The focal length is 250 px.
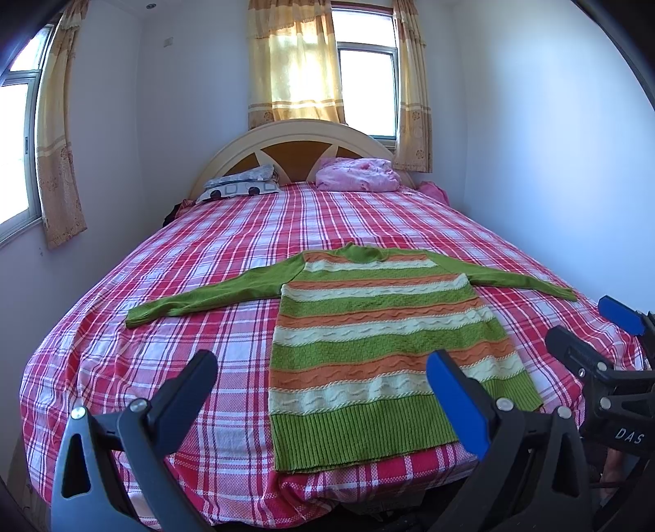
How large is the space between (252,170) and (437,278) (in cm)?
166.1

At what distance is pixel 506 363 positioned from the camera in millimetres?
301

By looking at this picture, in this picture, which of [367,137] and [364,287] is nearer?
[364,287]

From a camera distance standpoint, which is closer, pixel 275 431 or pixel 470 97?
pixel 275 431

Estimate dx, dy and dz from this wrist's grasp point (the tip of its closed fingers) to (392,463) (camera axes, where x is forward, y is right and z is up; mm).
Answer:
(91, 83, -175)

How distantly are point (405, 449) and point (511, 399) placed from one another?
0.176 metres

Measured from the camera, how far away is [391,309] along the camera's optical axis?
432 mm

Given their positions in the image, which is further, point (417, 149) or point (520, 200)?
point (417, 149)

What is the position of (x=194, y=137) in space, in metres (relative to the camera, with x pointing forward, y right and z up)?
(1.674, -1.065, 1.206)

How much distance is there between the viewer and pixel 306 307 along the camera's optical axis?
468 millimetres

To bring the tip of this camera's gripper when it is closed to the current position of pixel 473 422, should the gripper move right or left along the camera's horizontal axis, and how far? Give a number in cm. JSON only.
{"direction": "right", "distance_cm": 5.2}

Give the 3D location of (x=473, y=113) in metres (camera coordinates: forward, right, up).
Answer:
(1.614, 1.423, 1.549)

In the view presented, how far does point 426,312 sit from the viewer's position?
1.377ft

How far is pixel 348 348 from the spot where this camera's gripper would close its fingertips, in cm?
25.0

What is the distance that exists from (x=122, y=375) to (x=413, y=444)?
45.1 cm

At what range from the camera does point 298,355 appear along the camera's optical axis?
0.363m

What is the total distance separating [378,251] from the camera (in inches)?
25.47

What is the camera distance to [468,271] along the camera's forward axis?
563 mm

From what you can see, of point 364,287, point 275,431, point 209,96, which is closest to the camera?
point 275,431

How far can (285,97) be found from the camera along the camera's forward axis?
1.582 m

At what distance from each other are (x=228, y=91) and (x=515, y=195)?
2.437 m

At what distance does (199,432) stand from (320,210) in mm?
1009

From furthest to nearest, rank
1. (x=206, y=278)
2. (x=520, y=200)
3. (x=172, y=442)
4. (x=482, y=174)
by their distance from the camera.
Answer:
1. (x=482, y=174)
2. (x=520, y=200)
3. (x=206, y=278)
4. (x=172, y=442)

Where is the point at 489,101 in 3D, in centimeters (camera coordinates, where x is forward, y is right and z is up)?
(134.4, 144.2, 151.9)

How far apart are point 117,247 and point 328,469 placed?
6.544ft

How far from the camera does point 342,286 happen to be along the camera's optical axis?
1.734 ft

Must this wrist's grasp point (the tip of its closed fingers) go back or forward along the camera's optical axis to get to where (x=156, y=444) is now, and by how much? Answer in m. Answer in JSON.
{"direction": "back", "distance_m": 0.078}
